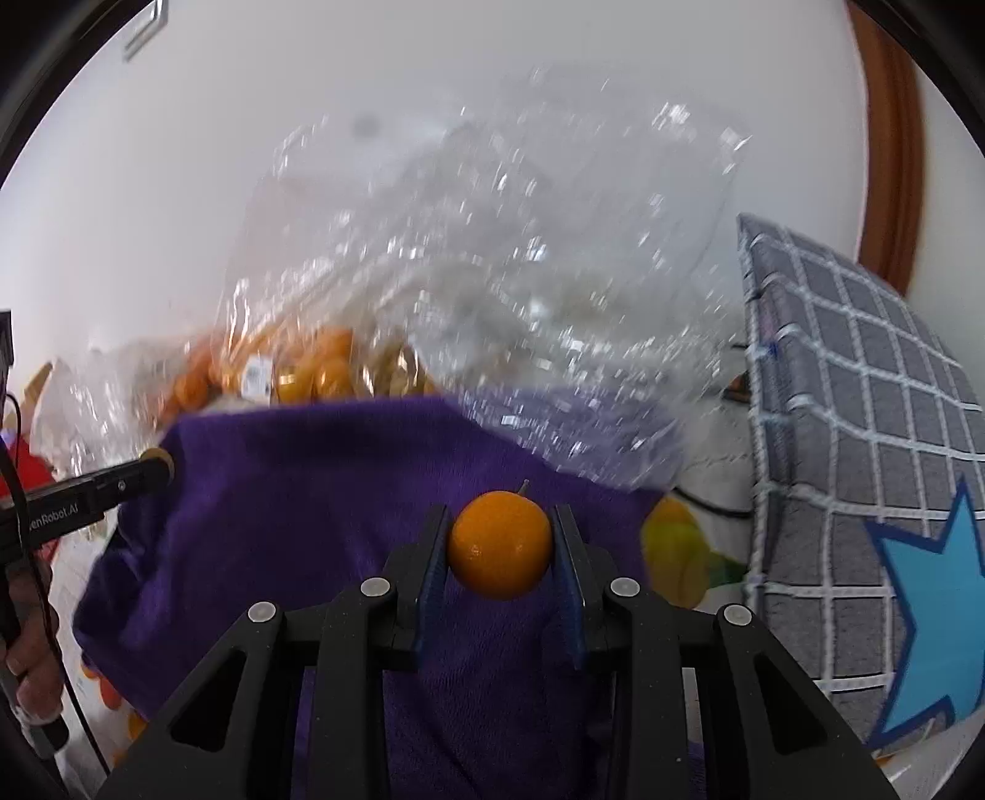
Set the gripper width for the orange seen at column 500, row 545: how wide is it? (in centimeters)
2.9 cm
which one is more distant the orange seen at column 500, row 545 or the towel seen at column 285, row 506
The towel
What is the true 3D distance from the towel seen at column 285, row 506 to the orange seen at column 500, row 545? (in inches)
6.4 in
